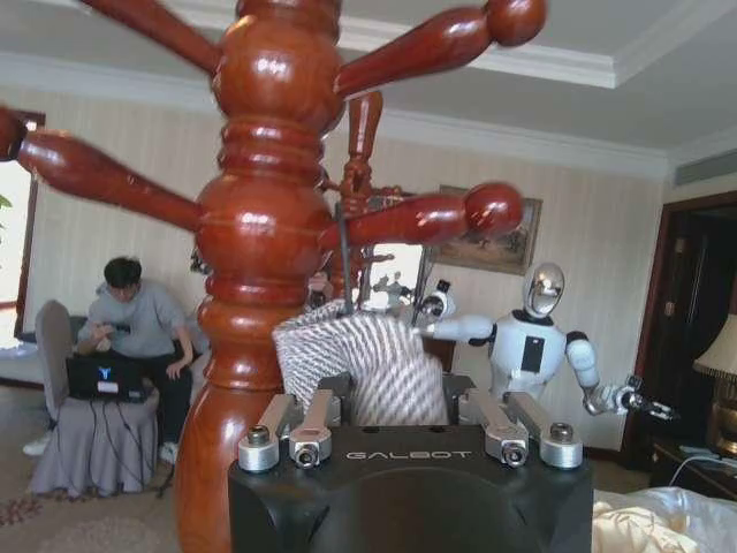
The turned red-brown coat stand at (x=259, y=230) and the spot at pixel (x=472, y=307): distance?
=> It comes to 3.5m.
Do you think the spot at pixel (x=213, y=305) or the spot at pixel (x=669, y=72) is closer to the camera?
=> Closer: the spot at pixel (x=213, y=305)
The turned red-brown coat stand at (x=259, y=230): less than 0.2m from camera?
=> No
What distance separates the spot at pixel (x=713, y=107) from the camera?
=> The depth is 2.6m.
